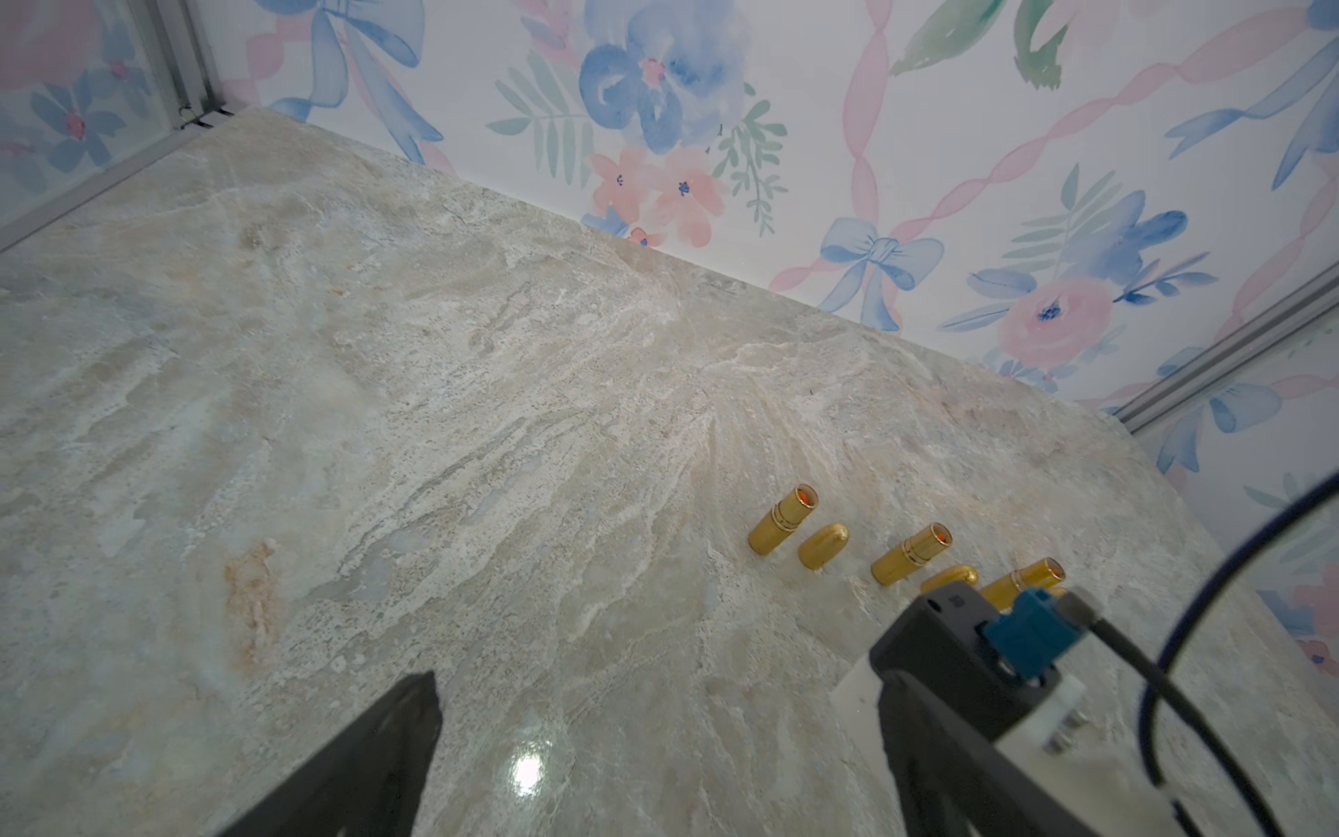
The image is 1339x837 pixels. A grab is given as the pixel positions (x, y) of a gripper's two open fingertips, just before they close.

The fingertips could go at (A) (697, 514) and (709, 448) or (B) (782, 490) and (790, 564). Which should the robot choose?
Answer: B

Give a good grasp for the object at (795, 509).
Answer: [[758, 499], [803, 548]]

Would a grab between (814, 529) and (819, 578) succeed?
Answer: Yes

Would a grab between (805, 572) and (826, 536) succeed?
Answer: Yes

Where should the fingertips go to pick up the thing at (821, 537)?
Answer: [[812, 526], [823, 581]]

